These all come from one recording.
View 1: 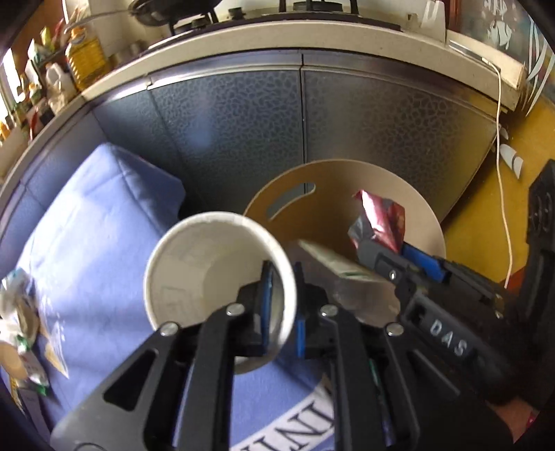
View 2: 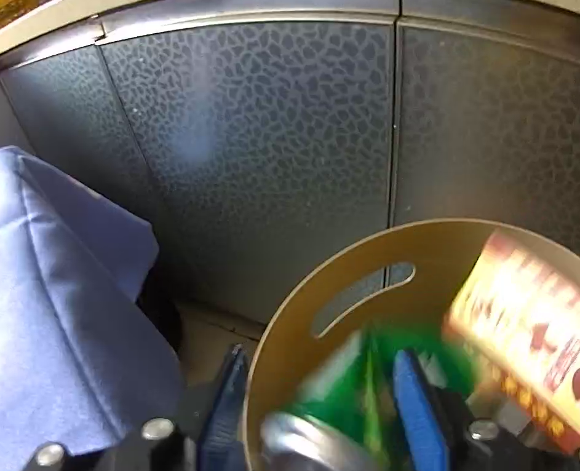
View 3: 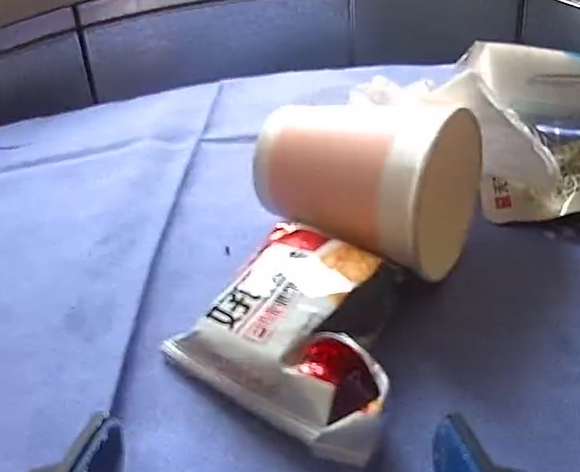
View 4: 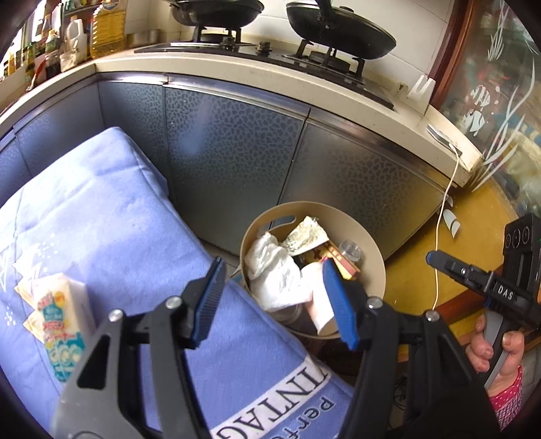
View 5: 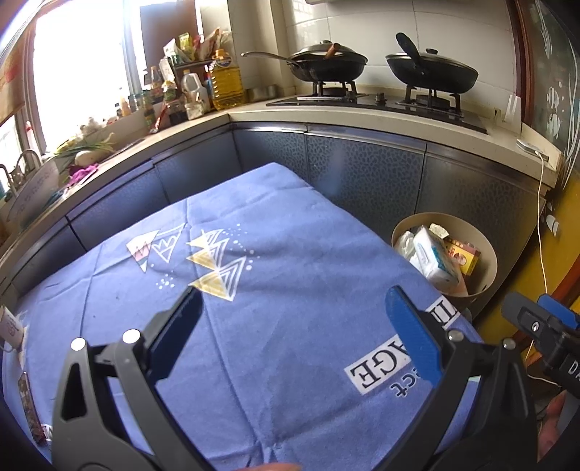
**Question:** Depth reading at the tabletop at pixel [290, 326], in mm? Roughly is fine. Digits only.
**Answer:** 234

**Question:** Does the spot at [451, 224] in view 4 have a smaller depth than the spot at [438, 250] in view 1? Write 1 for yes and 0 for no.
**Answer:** 0

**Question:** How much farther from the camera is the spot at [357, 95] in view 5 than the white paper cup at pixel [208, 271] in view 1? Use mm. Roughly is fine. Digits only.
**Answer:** 644

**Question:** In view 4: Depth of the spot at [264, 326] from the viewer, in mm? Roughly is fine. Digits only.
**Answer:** 167

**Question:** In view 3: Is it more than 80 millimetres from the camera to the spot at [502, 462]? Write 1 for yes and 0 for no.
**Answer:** 1

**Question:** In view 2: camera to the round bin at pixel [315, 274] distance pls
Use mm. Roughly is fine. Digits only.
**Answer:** 195

